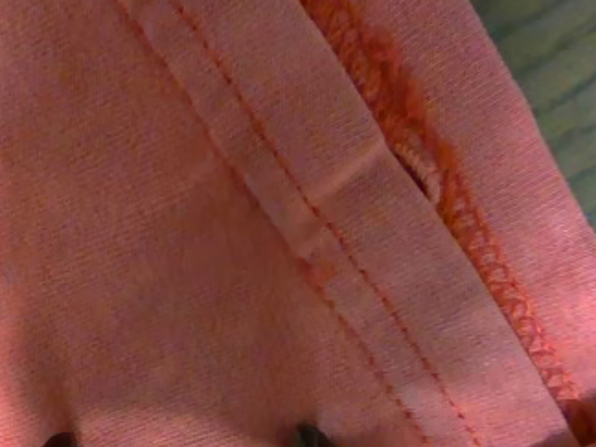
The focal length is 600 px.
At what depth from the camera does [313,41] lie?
0.080 meters

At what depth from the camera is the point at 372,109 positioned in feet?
0.271

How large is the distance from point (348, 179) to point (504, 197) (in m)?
0.021

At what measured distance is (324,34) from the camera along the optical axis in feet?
0.264

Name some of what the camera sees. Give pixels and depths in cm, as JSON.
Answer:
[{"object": "hem", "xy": [337, 208], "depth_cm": 8.5}]

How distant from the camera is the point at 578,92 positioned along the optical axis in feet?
0.281

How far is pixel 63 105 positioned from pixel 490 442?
8.0 centimetres

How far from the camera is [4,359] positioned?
0.282 ft

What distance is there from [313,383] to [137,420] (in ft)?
0.091

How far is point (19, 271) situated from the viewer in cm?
8.3

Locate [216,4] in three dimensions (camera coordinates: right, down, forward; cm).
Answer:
(-1.1, -2.8, 7.9)

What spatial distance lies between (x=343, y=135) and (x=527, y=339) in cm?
4.0

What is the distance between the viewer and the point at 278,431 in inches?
3.61

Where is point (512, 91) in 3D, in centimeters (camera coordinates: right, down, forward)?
(2.7, -1.7, 8.5)

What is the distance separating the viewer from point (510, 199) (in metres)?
0.088
